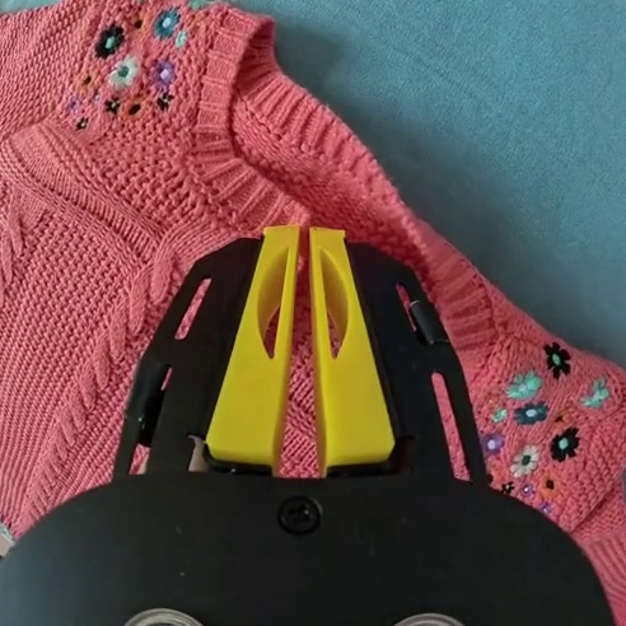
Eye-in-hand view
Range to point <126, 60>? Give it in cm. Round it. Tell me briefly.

Depth: 16 cm.

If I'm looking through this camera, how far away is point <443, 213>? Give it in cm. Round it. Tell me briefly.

Estimated at 18 cm.

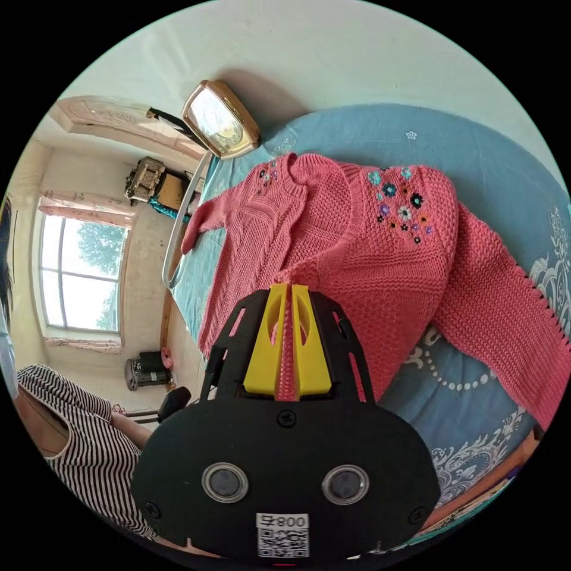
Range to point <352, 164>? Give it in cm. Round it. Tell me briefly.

Depth: 21 cm.

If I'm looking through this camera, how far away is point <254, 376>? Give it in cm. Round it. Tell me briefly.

Estimated at 6 cm.

